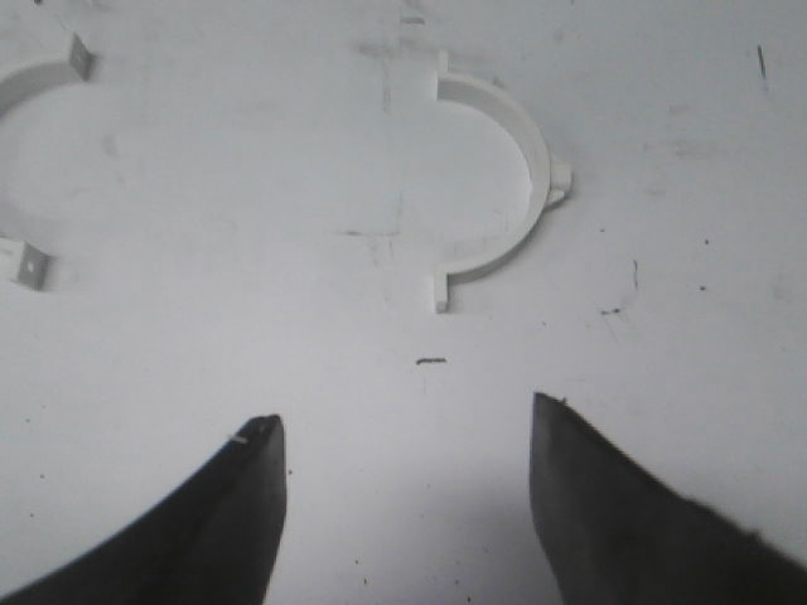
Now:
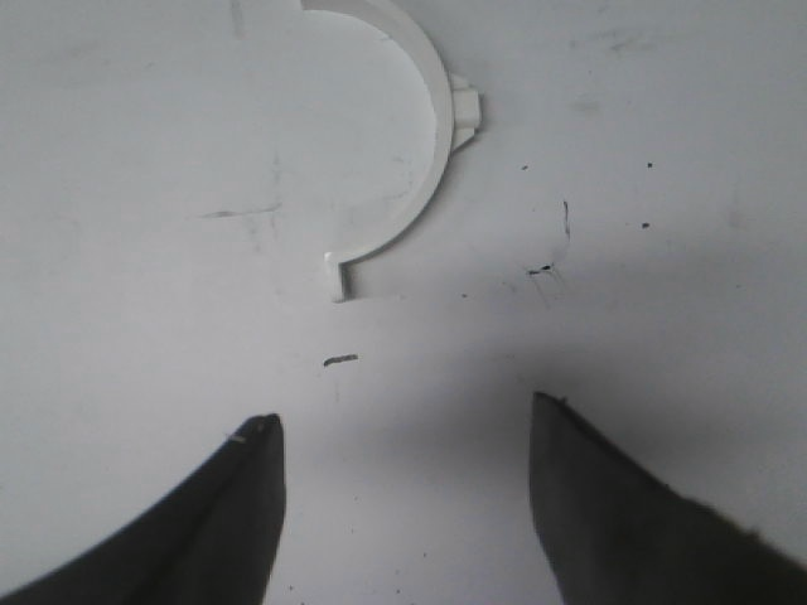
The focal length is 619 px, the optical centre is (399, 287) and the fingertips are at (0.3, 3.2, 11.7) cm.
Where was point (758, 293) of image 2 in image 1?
[801, 358]
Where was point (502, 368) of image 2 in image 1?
[572, 389]
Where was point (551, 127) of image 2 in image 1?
[626, 203]
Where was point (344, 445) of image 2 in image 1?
[424, 434]
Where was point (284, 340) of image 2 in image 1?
[385, 338]
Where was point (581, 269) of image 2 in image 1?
[647, 316]
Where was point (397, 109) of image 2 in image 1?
[501, 175]
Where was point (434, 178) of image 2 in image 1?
[529, 223]
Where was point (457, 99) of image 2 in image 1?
[554, 168]
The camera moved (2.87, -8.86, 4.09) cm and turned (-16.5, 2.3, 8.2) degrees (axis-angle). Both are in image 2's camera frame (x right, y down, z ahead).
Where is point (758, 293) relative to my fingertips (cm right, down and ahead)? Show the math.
In image 1: (801, 358)
Lens distortion: small
Corrected for the turn = (801, 358) rotated by (16.5, -2.3, -8.2) degrees = (768, 123)
Disparity in y = 123 - 293 = -170 px
Pixels from centre = 123 - 287 = -164 px
Depth = (focal length * move down - pixels from centre * move ahead) / disparity = (619 * (-8.86) - (-164) * 4.09) / (-170) = (-5484.34 - (-670.76)) / (-170) = -4813.58 / (-170) = 28.3 cm
Right of the camera: about 16.2 cm
Down from the camera: about 0.2 cm
From the fingertips = (right, down, depth) - fingertips = (16.2, 0.2, 28.3) - (0.3, 3.2, 11.7) = (15.9, -3.0, 16.6) cm
Between the fingers? no
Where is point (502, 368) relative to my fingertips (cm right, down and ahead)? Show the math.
In image 1: (572, 389)
Lens distortion: small
Corrected for the turn = (572, 389) rotated by (16.5, -2.3, -8.2) degrees = (545, 186)
Disparity in y = 186 - 368 = -182 px
Pixels from centre = 186 - 287 = -101 px
Depth = (focal length * move down - pixels from centre * move ahead) / disparity = (619 * (-8.86) - (-101) * 4.09) / (-182) = (-5484.34 - (-413.09)) / (-182) = -5071.25 / (-182) = 27.9 cm
Right of the camera = (x - centre x) * depth / focal length = (502 - 399) * 27.9 / 619 = 4.6 cm
Down from the camera = (y - centre y) * depth / focal length = (368 - 287) * 27.9 / 619 = 3.7 cm
From the fingertips = (right, down, depth) - fingertips = (4.6, 3.7, 27.9) - (0.3, 3.2, 11.7) = (4.3, 0.5, 16.2) cm
Between the fingers? no
